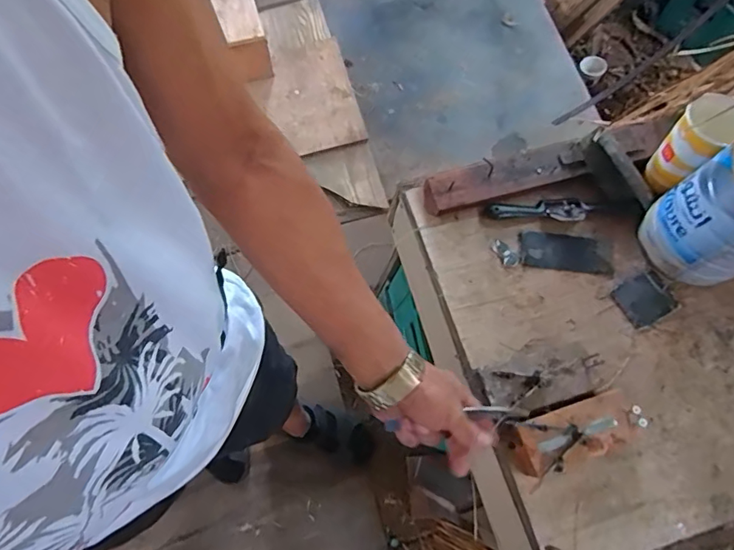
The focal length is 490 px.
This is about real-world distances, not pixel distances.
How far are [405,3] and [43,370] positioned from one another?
5.957ft

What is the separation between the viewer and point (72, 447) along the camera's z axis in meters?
0.24

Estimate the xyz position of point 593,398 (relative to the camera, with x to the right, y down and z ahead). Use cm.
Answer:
(24.1, 13.2, 53.2)

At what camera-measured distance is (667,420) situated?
0.56m

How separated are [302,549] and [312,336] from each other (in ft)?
1.74

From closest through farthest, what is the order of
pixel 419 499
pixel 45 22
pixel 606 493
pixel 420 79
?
1. pixel 45 22
2. pixel 606 493
3. pixel 419 499
4. pixel 420 79

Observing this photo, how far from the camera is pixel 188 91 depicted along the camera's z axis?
0.25 meters

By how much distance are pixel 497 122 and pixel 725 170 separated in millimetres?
1129

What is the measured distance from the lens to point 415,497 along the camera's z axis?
1163 mm

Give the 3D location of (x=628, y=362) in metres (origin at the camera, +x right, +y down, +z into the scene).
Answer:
(0.302, 0.101, 0.578)

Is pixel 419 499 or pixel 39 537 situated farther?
pixel 419 499

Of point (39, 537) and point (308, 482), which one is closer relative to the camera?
point (39, 537)

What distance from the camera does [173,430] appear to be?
32.4 cm

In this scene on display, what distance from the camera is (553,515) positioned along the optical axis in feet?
1.69

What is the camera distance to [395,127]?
1.52 m

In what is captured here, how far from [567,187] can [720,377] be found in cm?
28.3

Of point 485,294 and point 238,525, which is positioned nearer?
point 485,294

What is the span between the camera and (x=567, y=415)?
519 mm

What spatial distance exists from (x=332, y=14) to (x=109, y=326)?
1764mm

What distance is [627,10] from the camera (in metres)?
2.07

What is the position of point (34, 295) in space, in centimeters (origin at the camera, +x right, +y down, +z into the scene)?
(-13.4, 0.8, 19.0)

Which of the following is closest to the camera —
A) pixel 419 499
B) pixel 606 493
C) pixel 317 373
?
pixel 606 493

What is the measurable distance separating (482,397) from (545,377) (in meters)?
0.07
